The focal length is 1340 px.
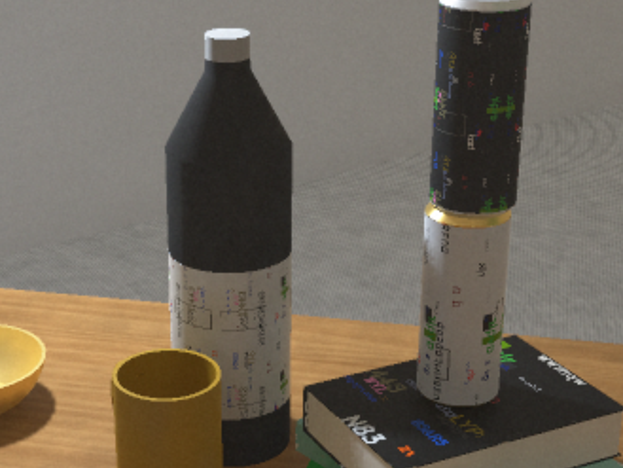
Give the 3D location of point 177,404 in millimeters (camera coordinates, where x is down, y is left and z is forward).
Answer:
(111, 87, 870)

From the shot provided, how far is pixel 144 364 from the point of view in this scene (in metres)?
0.931

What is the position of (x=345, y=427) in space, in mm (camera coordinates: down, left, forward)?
(125, -22, 878)

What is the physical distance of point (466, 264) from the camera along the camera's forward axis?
0.849 meters

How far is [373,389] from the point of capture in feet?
3.002

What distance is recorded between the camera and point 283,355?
96.9 cm

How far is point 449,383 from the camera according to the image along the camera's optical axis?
883 mm

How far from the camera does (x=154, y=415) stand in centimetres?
87.2

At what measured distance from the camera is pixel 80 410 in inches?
41.28

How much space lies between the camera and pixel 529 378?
935mm

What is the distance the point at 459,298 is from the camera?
859 millimetres
